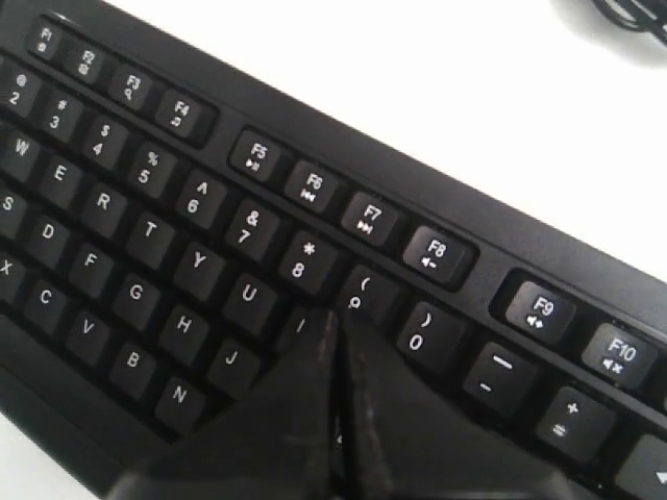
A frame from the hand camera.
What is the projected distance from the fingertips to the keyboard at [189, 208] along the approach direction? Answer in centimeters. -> The approach-axis offset between the TCP and the keyboard at [189, 208] is 4.7cm.
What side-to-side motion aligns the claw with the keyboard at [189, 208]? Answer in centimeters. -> The sideways correction needed to align the end effector with the keyboard at [189, 208] is 4.4cm to the left.
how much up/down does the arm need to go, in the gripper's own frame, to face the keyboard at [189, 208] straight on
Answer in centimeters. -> Seen from the wrist camera, the keyboard at [189, 208] sits off the gripper axis vertically, at 2.5cm up.
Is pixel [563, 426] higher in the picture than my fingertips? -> No.
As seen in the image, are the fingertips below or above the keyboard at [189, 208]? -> The fingertips appear below the keyboard at [189, 208] in the image.
